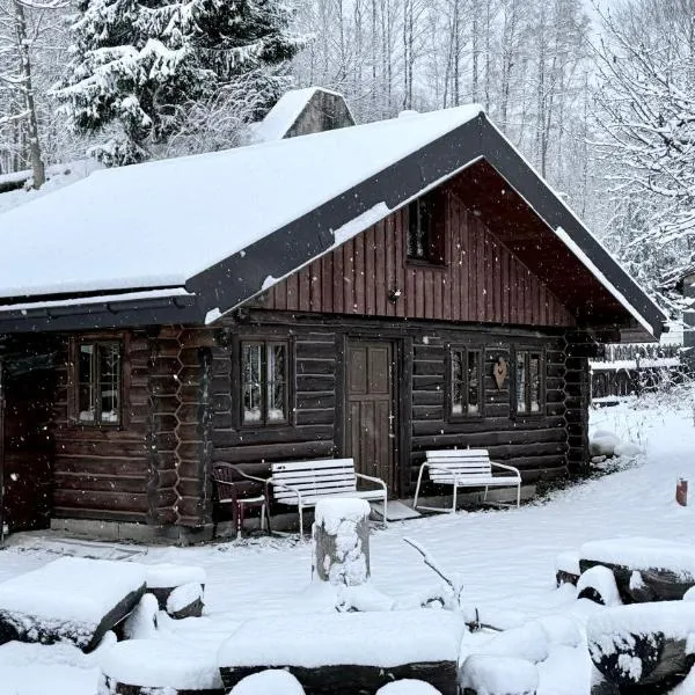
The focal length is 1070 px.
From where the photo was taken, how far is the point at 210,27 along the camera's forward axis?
27391 mm

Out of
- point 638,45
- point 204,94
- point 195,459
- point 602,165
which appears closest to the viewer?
point 195,459

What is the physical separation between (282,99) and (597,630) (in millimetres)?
24472

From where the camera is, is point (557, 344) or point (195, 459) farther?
point (557, 344)

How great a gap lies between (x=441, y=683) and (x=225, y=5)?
959 inches

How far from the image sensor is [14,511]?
12.3 m

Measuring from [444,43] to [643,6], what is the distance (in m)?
18.6

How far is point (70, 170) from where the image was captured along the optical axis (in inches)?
1298

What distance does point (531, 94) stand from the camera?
1766 inches

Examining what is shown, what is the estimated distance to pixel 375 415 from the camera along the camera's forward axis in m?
14.3

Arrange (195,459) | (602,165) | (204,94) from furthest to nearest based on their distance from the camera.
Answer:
1. (602,165)
2. (204,94)
3. (195,459)

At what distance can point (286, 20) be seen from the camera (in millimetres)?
28234

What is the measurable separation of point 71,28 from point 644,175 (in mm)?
15477

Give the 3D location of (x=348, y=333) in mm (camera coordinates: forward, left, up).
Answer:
(13695, -7, 185)

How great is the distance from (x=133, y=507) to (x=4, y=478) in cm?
156

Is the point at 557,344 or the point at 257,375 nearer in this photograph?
the point at 257,375

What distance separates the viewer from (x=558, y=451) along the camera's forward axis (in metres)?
17.5

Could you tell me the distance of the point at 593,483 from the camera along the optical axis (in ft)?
55.2

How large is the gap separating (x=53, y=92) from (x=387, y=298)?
55.0 feet

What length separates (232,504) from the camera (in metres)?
11.9

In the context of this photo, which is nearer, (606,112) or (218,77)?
(606,112)

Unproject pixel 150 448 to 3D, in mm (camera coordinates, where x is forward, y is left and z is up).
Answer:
(11688, 2156, -1107)

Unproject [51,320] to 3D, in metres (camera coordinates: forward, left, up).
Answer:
(11.16, 3.08, 0.28)
